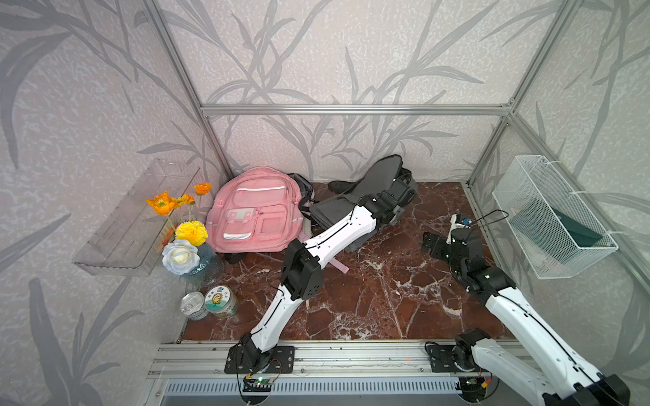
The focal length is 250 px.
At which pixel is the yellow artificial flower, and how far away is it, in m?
(194, 231), 0.683 m
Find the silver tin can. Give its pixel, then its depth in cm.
(192, 303), 80.9 cm
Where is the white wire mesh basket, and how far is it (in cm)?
(563, 239), 62.0 cm
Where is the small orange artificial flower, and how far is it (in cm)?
(203, 187), 75.1 cm
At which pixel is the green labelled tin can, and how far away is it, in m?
(221, 300), 0.786 m
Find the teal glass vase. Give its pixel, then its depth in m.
(208, 269), 0.846 m
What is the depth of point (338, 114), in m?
1.007
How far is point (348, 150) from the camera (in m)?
1.142
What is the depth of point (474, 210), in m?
1.143
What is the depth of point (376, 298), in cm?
87.3
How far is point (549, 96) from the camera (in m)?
0.816
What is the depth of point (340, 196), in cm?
107.7
